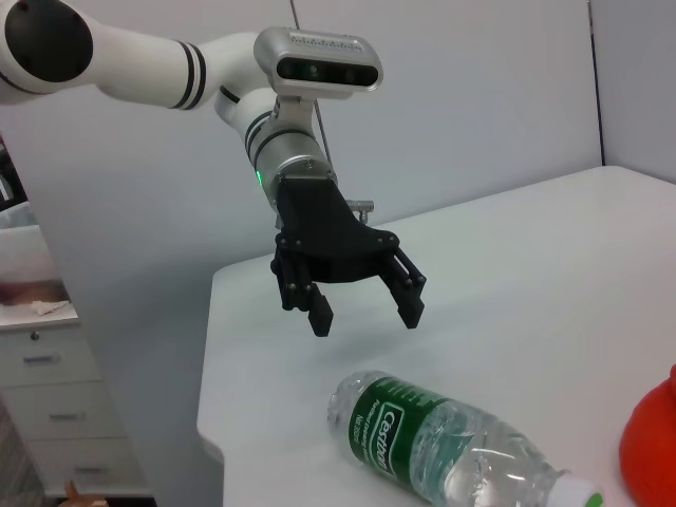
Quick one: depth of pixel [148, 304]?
90.6 centimeters
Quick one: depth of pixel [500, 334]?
56.6 centimeters
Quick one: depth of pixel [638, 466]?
35.5 centimeters
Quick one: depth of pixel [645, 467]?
34.9 centimeters
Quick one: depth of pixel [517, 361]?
51.8 centimeters
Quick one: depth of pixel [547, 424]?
44.0 centimeters
